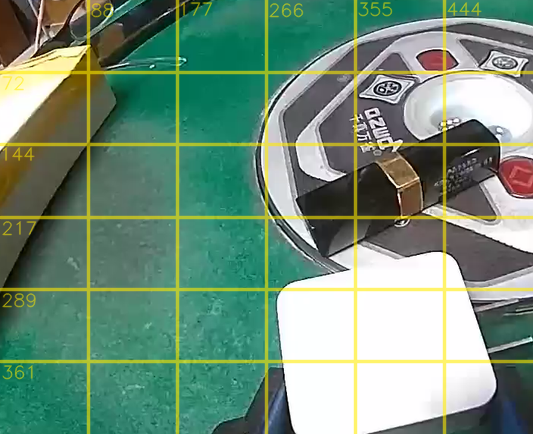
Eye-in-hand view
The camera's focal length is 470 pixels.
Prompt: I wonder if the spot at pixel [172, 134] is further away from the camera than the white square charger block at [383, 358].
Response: Yes

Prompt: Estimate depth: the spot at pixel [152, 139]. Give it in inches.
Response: About 9.4 inches.

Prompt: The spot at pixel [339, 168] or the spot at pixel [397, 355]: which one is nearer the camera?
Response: That's the spot at pixel [397, 355].

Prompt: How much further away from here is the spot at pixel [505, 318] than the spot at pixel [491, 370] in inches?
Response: Estimated 1.2 inches.

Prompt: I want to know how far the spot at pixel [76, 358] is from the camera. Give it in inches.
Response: Roughly 6.4 inches from the viewpoint.

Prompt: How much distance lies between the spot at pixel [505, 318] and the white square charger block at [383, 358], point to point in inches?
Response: 1.9 inches

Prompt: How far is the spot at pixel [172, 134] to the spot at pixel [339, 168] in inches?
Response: It's about 3.8 inches.

